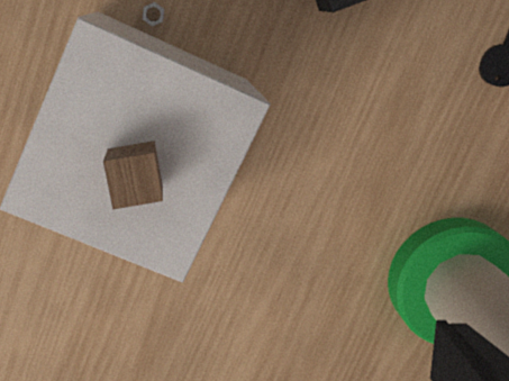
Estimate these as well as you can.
> How far must I translate sideways so my jaws align with the key? A rough figure will do.
22 centimetres to the right
> Which of the box @ <130, 109> and the nut is closer to the fingertips of the robot arm?
the box
> For the fingertips, which is closer: the spot at <292, 188> or the block @ <133, 175>?
the block @ <133, 175>
